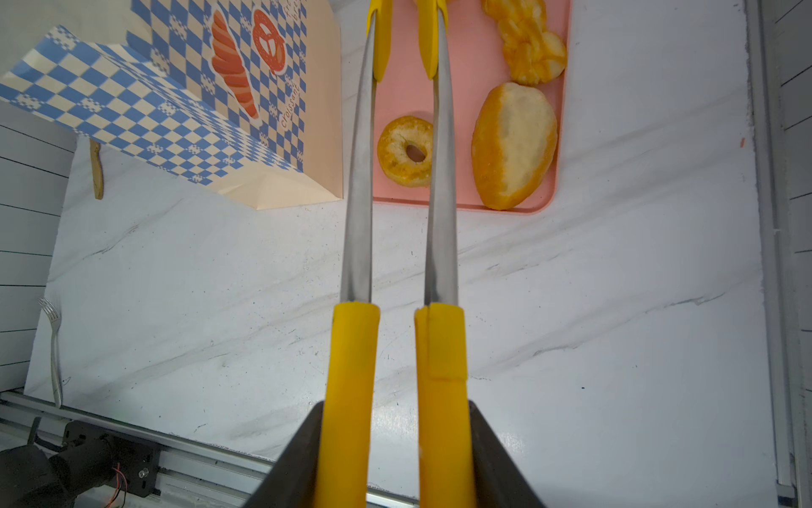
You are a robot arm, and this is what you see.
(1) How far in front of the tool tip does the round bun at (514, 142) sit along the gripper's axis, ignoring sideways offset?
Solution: 27.0 centimetres.
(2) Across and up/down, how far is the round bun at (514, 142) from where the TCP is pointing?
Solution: Translate 12.9 centimetres to the right and 5.1 centimetres up.
